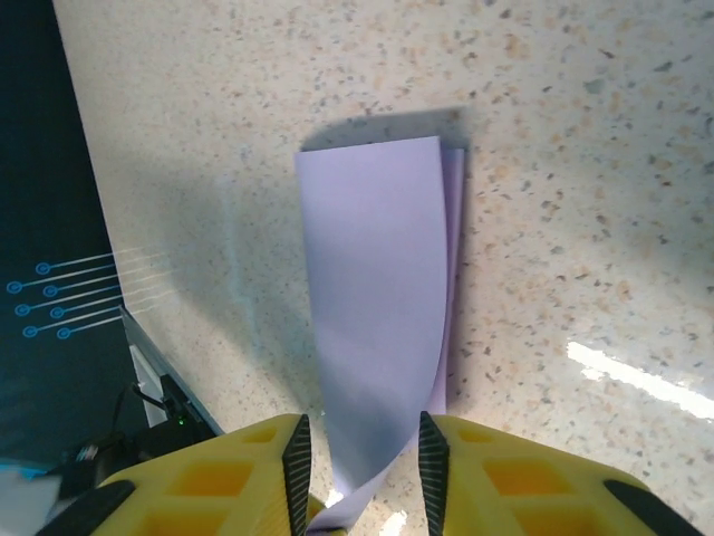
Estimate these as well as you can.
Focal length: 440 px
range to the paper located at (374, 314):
0.191 meters
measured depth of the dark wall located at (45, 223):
0.614 meters
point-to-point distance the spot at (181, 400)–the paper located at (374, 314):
0.418 meters
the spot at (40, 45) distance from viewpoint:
0.546 meters
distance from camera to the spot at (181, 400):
0.520 meters
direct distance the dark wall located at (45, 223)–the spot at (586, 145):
0.712 meters
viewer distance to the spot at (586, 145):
0.111 meters
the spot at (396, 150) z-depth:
0.157 meters
